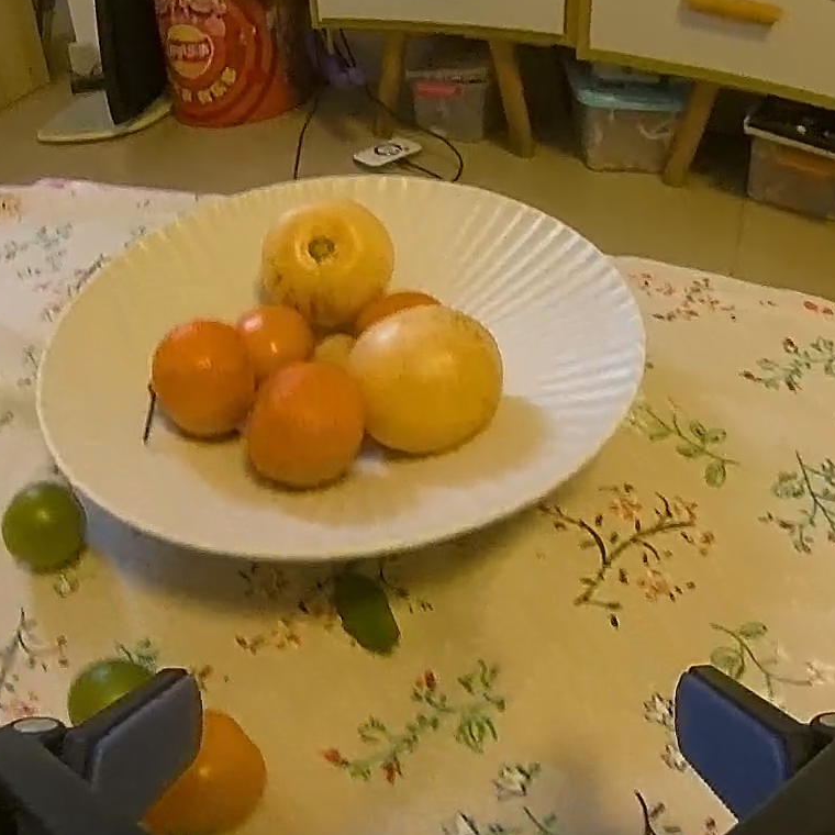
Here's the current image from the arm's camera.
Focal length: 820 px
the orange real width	4 cm
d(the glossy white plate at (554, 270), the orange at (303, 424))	13 cm
